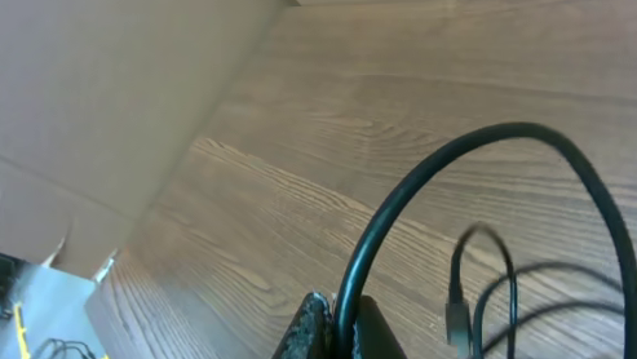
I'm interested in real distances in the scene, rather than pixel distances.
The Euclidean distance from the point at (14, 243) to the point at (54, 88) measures 0.29 m.
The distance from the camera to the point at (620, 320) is 0.34 m.
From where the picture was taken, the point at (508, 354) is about 0.38 m away.
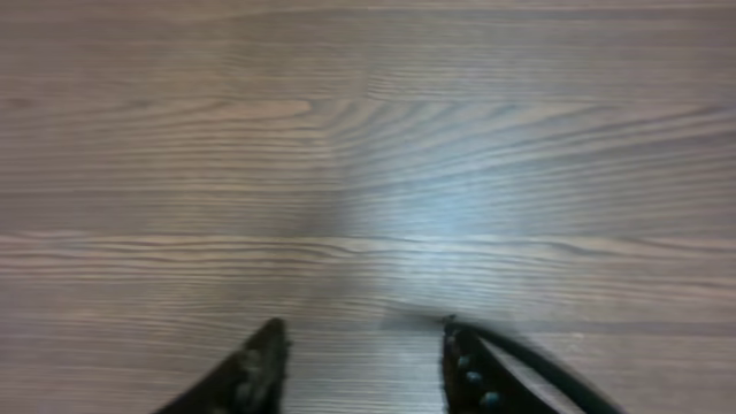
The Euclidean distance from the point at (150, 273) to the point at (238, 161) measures 0.12 m.
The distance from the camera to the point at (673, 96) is 0.34 m.
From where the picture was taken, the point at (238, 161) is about 0.33 m away.
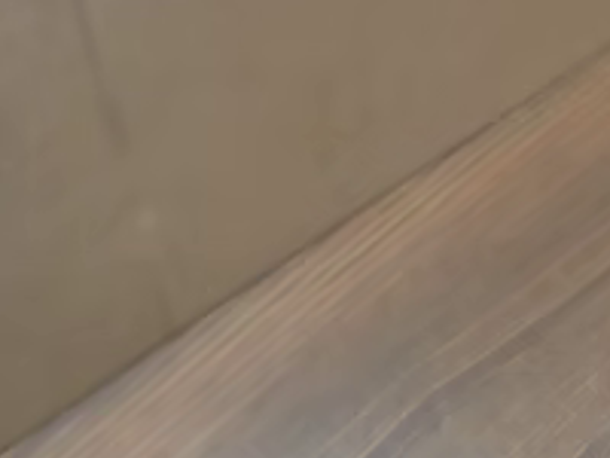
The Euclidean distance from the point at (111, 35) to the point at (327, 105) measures 0.18 m.
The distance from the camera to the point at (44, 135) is 0.55 m.
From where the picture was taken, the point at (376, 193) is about 0.78 m away.
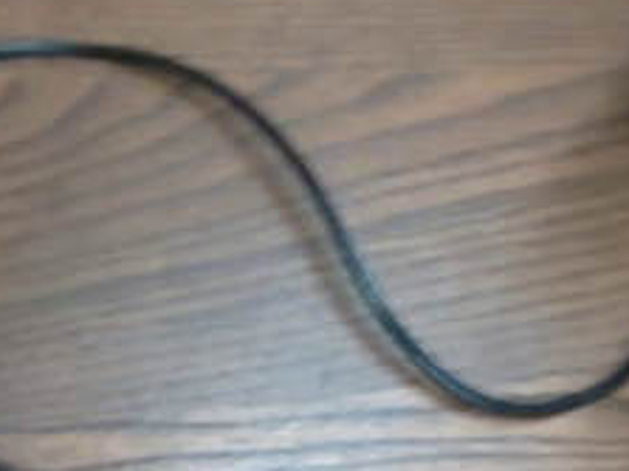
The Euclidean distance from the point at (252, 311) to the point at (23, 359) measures 0.07 m.
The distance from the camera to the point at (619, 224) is 0.34 m.
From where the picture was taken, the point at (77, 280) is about 0.29 m away.
